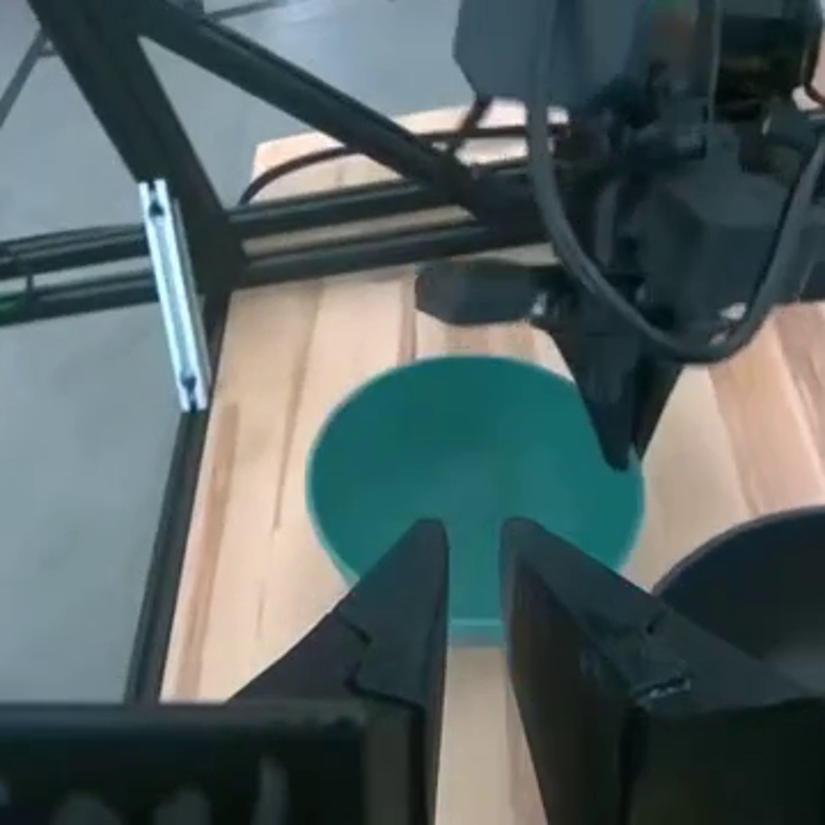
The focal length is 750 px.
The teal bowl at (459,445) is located 29.1 cm from the end effector's fingertips.
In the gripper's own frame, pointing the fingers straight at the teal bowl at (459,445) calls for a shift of 2.1 cm right and 9.9 cm down.
